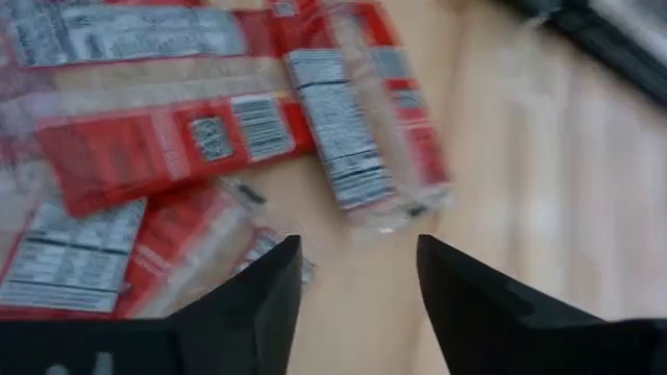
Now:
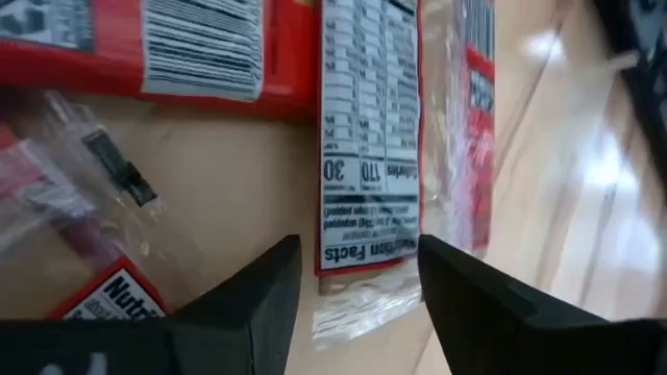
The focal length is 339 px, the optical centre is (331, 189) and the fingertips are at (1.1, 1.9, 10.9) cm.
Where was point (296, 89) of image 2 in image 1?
[304, 139]
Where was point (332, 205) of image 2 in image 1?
[340, 181]
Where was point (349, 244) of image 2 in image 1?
[353, 196]
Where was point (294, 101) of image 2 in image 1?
[306, 144]
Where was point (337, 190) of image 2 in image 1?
[336, 174]
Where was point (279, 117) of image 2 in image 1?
[303, 153]
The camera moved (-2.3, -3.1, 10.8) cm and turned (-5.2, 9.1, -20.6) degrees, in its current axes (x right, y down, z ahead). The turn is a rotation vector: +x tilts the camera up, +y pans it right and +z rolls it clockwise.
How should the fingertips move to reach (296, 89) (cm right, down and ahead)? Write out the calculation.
In image 1: (304, 139)
Lens distortion: small, but there's too little parallax to triangulate reliably
Depth by eye ~ 9.3 cm
Right of the camera = (x - centre x) * depth / focal length = (296 - 331) * 9.3 / 339 = -1.0 cm
Down from the camera = (y - centre y) * depth / focal length = (89 - 189) * 9.3 / 339 = -2.7 cm
From the fingertips = (right, down, depth) - fingertips = (-1.0, -2.7, 9.3) - (1.1, 1.9, 10.9) = (-2.1, -4.6, -1.6) cm
Is that point where the fingertips would close? no
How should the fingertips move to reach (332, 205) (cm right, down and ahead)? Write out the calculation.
In image 1: (340, 181)
Lens distortion: small
Without the rotation = (340, 181) rotated by (5.2, -9.1, 20.6) degrees = (295, 145)
Shift in y = 145 - 205 = -60 px
Pixels from centre = 145 - 189 = -44 px
Depth = (focal length * move down - pixels from centre * move ahead) / shift = (339 * (-3.1) - (-44) * 10.8) / (-60) = (-1050.9 - (-475.2)) / (-60) = -575.7 / (-60) = 9.6 cm
Right of the camera = (x - centre x) * depth / focal length = (332 - 331) * 9.6 / 339 = 0.0 cm
Down from the camera = (y - centre y) * depth / focal length = (205 - 189) * 9.6 / 339 = 0.5 cm
From the fingertips = (right, down, depth) - fingertips = (0.0, 0.5, 9.6) - (1.1, 1.9, 10.9) = (-1.1, -1.4, -1.3) cm
Is that point where the fingertips would close? maybe
